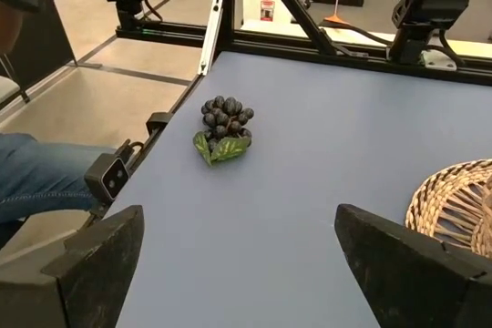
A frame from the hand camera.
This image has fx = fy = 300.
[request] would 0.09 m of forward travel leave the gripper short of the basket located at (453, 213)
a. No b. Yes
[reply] b.
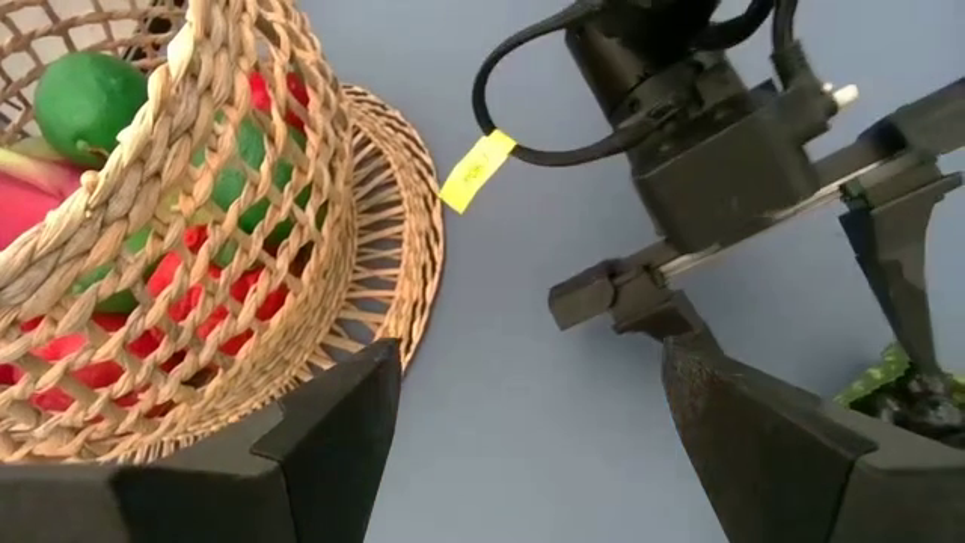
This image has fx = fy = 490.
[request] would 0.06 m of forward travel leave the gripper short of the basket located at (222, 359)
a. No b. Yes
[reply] b.
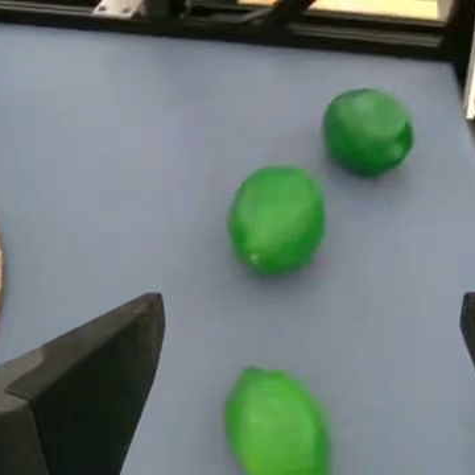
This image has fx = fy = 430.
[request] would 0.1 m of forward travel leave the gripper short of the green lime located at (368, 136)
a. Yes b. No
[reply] a.
